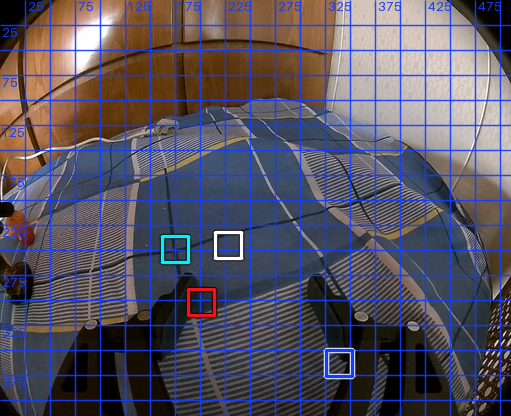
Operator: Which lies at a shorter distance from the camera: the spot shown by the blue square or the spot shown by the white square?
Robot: The spot shown by the blue square
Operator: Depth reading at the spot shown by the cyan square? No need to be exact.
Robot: Approx. 0.14 m
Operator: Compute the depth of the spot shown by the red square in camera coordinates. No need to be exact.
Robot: Approx. 0.11 m
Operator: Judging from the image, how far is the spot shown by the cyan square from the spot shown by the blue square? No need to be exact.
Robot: Approx. 0.13 m
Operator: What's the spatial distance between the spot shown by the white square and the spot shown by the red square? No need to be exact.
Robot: Approx. 0.05 m
